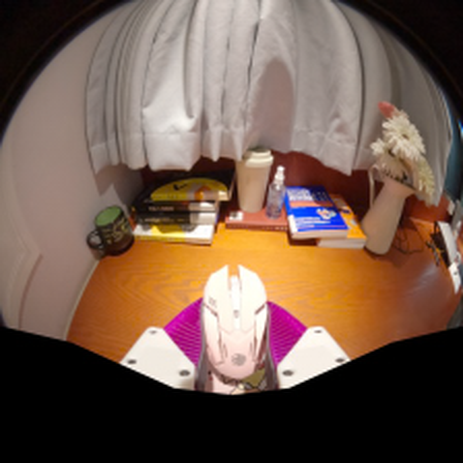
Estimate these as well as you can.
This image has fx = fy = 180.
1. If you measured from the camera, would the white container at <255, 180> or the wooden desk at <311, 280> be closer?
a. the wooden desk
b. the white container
a
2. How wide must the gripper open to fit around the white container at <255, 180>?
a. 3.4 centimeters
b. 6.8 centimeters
b
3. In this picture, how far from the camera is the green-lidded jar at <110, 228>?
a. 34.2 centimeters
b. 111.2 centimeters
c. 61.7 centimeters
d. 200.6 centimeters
a
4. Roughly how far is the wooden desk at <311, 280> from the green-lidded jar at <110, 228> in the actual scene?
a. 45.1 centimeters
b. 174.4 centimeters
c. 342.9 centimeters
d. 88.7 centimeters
a
